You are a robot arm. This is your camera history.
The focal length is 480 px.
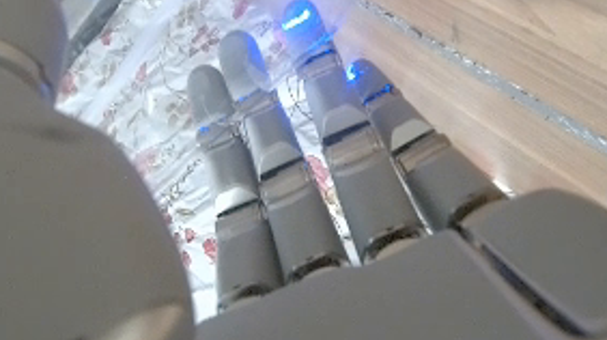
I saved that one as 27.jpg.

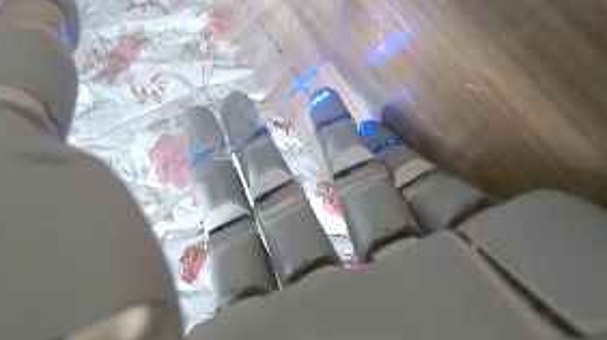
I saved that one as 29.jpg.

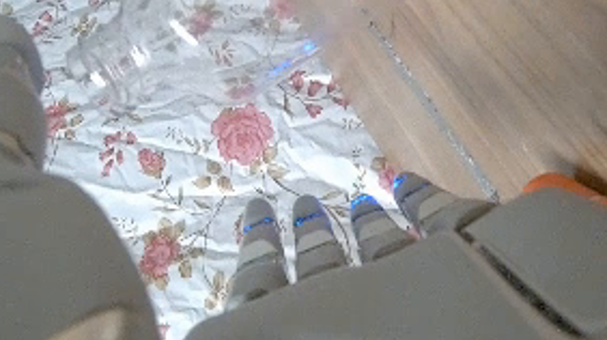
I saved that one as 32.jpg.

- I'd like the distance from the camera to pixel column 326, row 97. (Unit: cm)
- Approx. 62.7 centimetres
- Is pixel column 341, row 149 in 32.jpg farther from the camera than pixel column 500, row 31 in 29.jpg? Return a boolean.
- True
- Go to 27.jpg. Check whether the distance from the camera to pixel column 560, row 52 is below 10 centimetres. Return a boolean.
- False
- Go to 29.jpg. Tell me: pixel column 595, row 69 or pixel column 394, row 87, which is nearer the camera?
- Pixel column 595, row 69
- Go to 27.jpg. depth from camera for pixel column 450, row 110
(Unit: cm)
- Approx. 39.8 centimetres
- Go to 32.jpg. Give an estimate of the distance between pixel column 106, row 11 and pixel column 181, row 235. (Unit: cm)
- Approx. 38.3 centimetres
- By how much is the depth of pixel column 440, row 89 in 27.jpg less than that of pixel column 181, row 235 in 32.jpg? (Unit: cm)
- 25.3 centimetres
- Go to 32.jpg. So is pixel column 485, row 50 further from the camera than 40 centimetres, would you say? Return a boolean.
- False
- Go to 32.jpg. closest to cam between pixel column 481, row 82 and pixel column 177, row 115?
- Pixel column 481, row 82
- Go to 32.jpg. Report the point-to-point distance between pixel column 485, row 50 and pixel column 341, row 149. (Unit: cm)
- Approx. 40.3 centimetres
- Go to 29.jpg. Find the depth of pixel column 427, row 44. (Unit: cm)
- Approx. 11.8 centimetres
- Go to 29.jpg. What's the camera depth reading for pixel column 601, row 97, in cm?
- Approx. 7.5 centimetres
